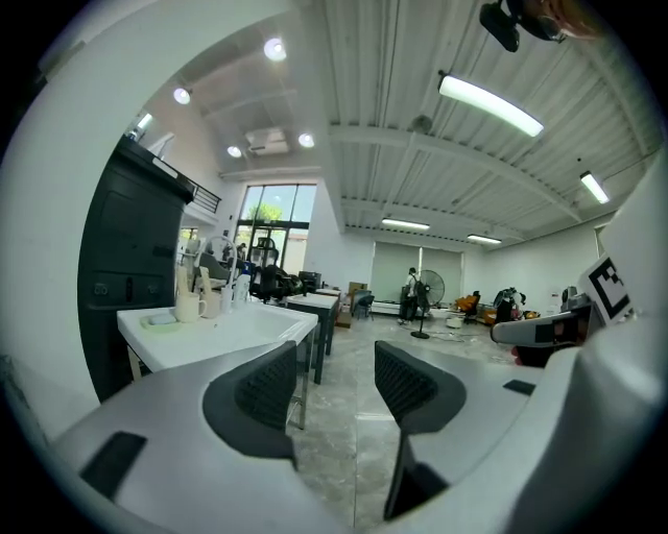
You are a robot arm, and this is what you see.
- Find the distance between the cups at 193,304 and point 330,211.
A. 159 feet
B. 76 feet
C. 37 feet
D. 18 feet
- D.
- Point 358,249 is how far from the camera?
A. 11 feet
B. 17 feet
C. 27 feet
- B.
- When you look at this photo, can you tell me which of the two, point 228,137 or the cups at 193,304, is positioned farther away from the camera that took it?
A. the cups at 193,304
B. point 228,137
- B.
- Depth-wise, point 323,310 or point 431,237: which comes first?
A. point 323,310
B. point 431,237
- A.
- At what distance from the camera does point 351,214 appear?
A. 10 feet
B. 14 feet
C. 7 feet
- B.
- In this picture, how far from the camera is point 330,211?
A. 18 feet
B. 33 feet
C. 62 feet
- A.
